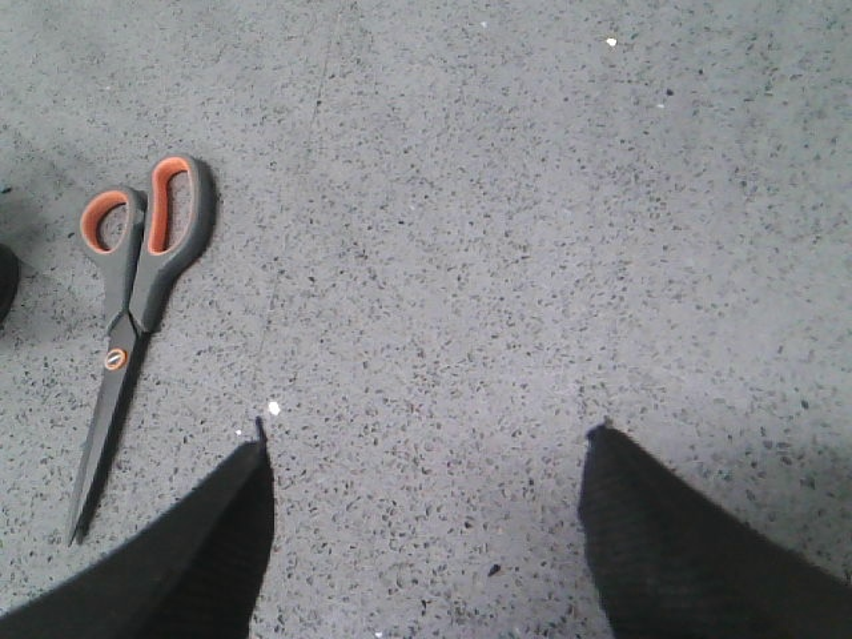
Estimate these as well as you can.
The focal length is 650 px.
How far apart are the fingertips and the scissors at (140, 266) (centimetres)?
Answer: approximately 25.9 cm
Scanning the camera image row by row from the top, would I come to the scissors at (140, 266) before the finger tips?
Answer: yes
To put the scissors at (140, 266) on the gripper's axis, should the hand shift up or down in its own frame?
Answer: down
